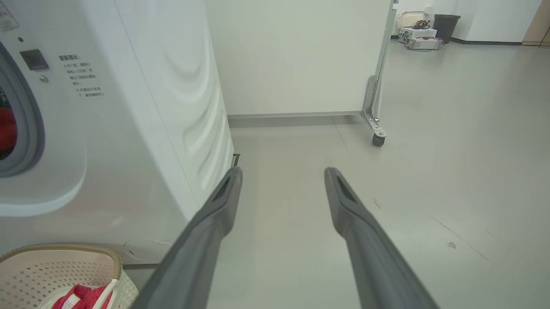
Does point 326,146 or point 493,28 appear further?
point 493,28

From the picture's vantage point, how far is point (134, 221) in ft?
1.232

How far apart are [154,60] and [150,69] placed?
0.78 inches

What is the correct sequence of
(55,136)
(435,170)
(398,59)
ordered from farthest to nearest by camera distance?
(398,59), (435,170), (55,136)

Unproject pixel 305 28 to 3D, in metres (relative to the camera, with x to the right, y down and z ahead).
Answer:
(0.111, -0.495, 0.725)

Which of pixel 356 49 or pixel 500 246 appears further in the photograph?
pixel 356 49

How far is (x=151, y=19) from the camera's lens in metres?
0.293

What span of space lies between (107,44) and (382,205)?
690 millimetres

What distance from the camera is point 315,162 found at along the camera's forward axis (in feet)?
2.646

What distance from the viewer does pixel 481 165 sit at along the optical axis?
726 mm

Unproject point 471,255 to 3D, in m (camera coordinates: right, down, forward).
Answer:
(0.482, 0.208, 0.485)

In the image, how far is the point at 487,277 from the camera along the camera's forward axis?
442 millimetres

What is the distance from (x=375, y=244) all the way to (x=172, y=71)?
0.402 meters

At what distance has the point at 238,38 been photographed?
74.4 cm

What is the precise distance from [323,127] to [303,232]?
0.596m

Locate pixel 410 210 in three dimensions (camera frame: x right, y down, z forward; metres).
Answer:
(0.401, 0.117, 0.604)

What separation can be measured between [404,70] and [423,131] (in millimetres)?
1141

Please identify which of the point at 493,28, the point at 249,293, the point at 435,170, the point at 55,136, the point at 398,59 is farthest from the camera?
the point at 493,28

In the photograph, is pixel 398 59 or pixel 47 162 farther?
pixel 398 59

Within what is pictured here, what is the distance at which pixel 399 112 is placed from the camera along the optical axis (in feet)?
3.586

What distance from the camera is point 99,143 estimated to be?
0.270 metres

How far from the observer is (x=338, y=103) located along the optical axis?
0.899 metres

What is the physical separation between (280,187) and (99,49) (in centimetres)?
57.1
